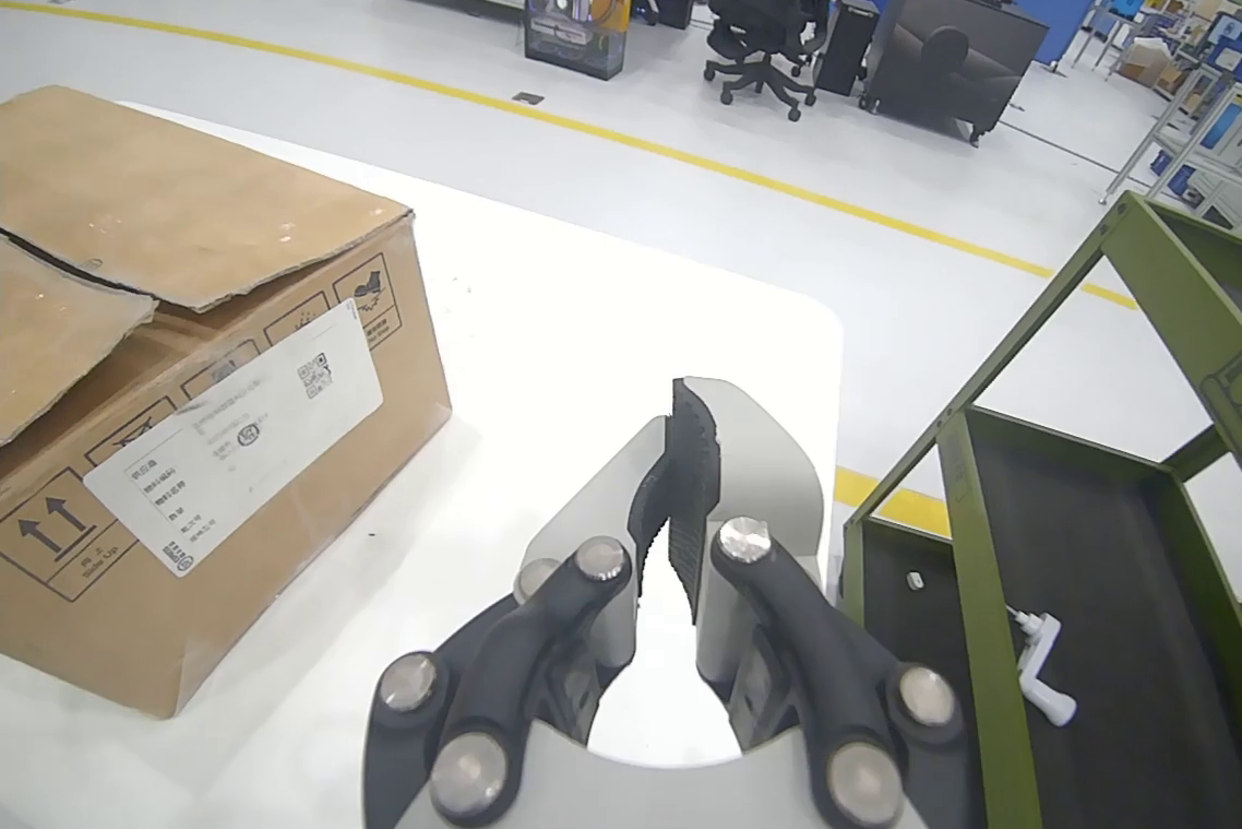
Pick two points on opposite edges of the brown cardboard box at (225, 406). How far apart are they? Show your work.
Physical size ≈ 27.8 cm
Opposite edges: (225, 142), (225, 652)
Apparent size = 652 − 142 = 510 px
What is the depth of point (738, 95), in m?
2.749
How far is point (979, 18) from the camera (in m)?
2.604
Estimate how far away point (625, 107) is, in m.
2.383
